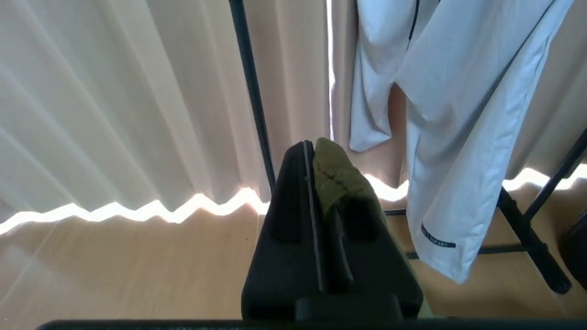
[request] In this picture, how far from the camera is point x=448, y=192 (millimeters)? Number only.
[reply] 525
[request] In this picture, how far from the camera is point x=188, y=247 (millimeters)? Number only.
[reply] 1050
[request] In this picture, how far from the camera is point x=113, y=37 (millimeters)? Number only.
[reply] 702
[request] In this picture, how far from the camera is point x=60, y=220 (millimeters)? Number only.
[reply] 1183
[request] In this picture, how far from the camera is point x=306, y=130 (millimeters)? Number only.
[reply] 897
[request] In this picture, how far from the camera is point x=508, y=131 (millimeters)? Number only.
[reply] 390
